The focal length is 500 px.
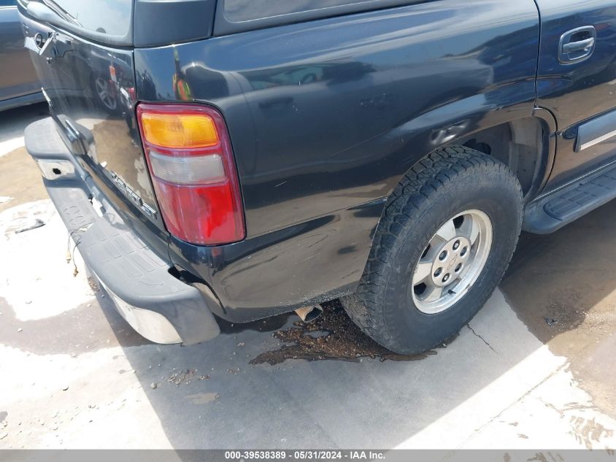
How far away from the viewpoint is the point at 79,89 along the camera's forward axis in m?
1.83

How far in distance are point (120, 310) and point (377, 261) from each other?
3.19 ft

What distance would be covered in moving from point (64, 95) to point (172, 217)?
902 millimetres

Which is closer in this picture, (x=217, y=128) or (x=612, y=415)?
(x=217, y=128)

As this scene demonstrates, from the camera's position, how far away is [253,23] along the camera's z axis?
1432mm

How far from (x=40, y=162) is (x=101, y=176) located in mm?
642

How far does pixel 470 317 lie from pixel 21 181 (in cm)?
351

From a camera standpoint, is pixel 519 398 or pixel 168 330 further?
pixel 519 398

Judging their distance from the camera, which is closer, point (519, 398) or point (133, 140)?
point (133, 140)

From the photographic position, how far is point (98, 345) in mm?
2472

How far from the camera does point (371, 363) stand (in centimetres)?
230

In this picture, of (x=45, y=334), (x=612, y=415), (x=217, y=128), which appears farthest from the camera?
(x=45, y=334)

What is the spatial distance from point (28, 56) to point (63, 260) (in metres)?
2.73

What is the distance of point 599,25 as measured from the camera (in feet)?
6.74

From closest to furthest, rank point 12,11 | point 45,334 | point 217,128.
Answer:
point 217,128 → point 45,334 → point 12,11

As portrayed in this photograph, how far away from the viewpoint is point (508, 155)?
2378mm

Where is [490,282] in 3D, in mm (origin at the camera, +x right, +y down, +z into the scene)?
(879, 250, 2406)

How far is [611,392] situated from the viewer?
2.12 meters

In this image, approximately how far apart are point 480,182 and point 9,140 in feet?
14.8

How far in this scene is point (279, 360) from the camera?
7.70 feet

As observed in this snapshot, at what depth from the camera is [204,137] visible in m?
1.41

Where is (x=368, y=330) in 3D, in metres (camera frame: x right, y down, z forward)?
(0.26, 0.42, 2.13)

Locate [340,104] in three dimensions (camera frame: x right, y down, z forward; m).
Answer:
(0.10, -0.39, 1.54)
